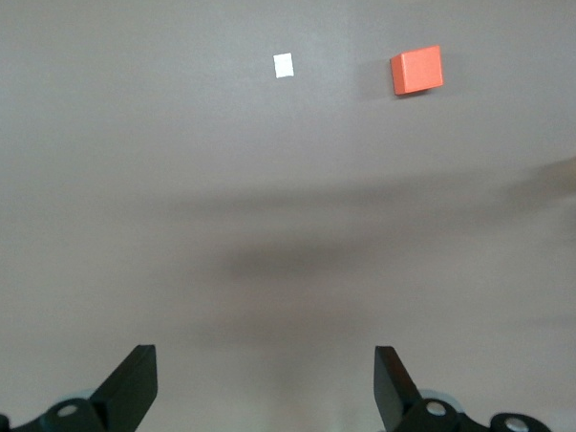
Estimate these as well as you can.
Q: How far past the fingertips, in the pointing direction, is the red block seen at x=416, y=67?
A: approx. 0.320 metres
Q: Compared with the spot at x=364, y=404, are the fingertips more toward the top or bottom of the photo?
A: top
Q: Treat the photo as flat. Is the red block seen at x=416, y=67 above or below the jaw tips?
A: above
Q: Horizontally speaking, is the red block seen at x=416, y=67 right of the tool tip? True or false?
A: true
